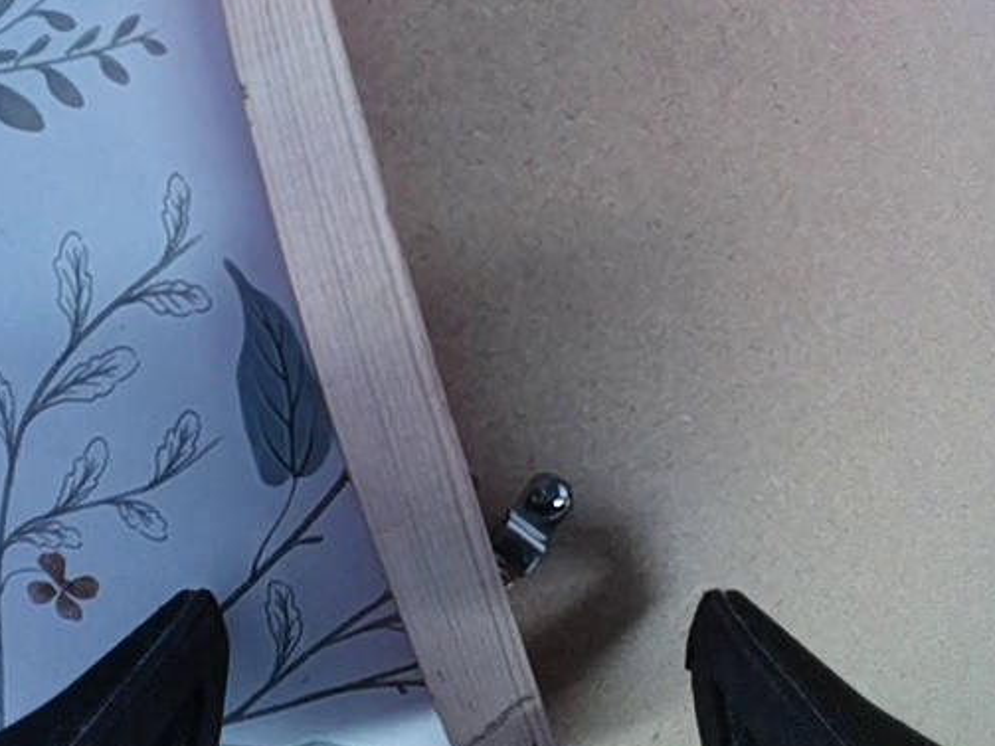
How far across, left or right, is the small metal clip from the jaws?
1.0 centimeters right
fingertips to the small metal clip, forward component along the tool axis only?
1.2 centimeters
on the wrist cam picture how far up or down is the small metal clip from where the fingers aim
1.2 centimeters up
